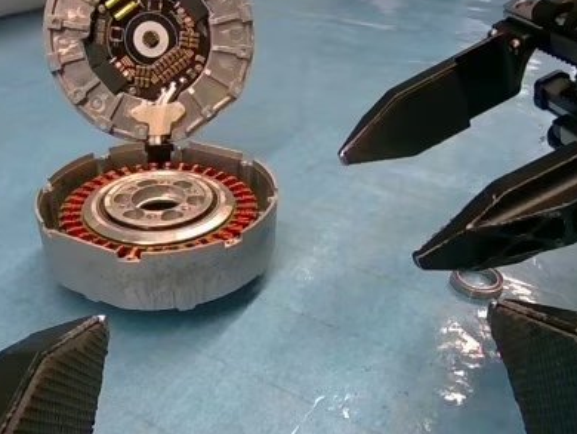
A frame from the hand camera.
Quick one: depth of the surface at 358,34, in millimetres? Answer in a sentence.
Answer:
The surface at 358,34 sits 547 millimetres from the camera.
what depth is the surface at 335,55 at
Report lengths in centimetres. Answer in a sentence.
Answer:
In this image, the depth of the surface at 335,55 is roughly 49.0 centimetres.
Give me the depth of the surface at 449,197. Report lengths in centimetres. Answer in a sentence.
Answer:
The surface at 449,197 appears at a camera distance of 29.8 centimetres.
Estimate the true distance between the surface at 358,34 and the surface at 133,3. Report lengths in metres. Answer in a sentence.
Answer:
The distance separating the surface at 358,34 and the surface at 133,3 is roughly 0.344 metres.
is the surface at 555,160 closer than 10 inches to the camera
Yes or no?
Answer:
Yes
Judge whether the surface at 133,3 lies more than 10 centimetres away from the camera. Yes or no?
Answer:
Yes
